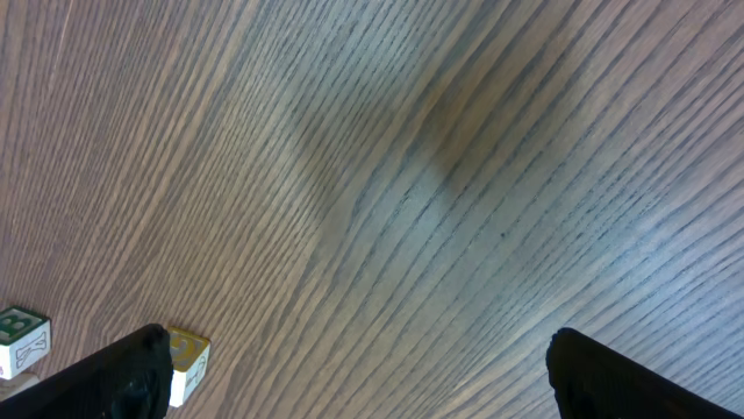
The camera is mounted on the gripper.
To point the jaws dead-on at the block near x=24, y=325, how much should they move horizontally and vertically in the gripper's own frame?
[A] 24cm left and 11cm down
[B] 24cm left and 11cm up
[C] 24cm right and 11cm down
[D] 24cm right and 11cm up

[A]

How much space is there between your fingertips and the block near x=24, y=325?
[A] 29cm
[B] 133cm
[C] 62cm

[A]

